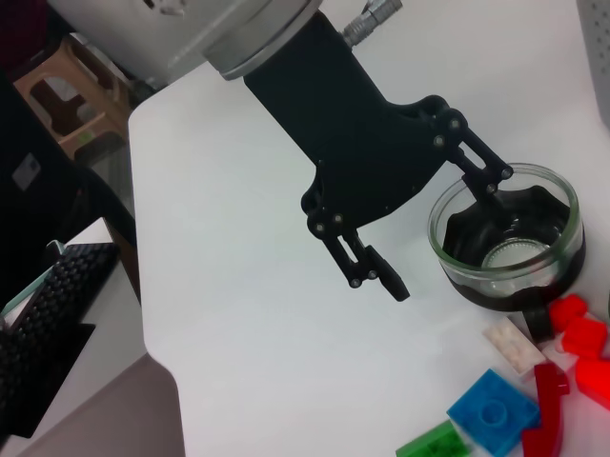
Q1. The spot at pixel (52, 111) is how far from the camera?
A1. Roughly 3274 millimetres.

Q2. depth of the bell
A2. Bell not found.

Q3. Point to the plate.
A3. Not found.

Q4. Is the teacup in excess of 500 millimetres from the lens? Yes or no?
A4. No.

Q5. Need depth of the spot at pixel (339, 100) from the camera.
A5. Roughly 246 millimetres.

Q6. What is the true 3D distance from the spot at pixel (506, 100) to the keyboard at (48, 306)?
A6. Roughly 778 millimetres.

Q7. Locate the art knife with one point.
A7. Not in the image.

